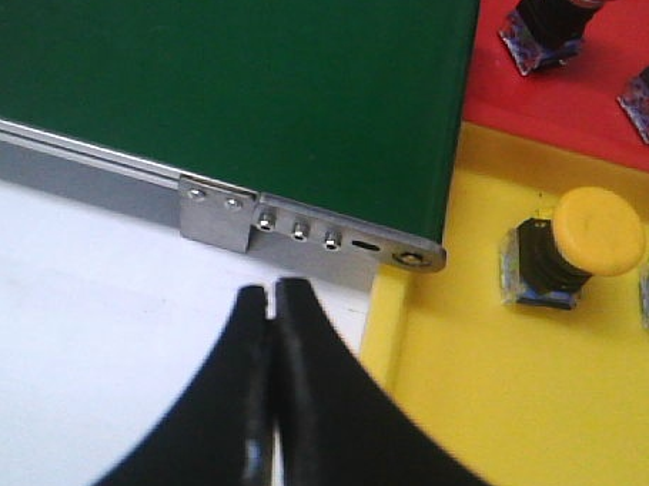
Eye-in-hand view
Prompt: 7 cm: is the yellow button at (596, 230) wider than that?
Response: no

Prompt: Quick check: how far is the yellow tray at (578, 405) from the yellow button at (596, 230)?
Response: 9 cm

